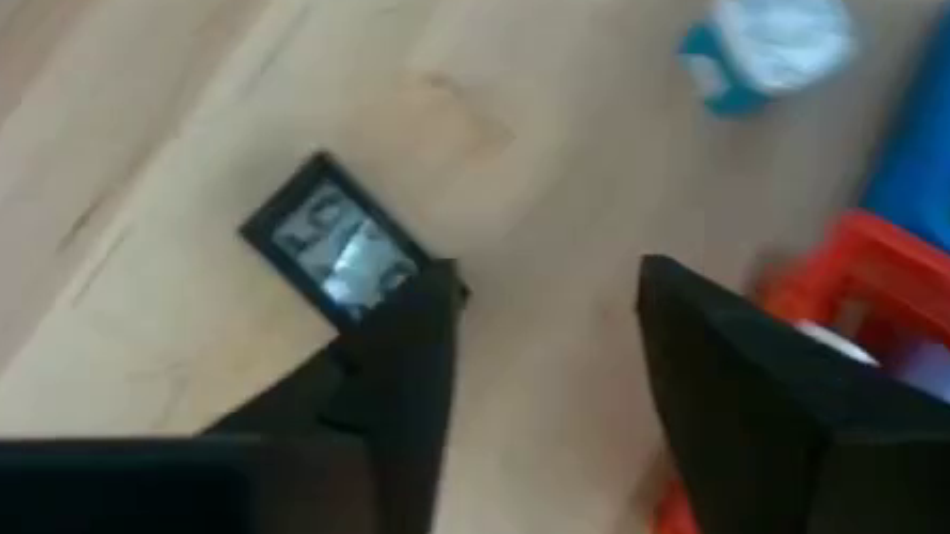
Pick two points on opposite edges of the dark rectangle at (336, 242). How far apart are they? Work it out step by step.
Physical span ≈ 3.4 cm
Opposite edges: (294, 285), (376, 203)
Span in pixels = √((376 − 294)² + (285 − 203)²) = 116 px
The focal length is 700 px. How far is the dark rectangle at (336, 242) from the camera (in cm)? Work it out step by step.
Distance from the camera = focal length × physical span ÷ span in pixels = 700 × 3.4 ÷ 116 = 20.5 cm
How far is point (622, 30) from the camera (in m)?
0.235
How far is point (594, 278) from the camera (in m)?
0.225
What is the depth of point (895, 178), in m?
0.196
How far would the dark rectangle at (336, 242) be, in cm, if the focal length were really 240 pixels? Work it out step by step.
Distance from the camera = focal length × physical span ÷ span in pixels = 240 × 3.4 ÷ 116 = 7.0 cm
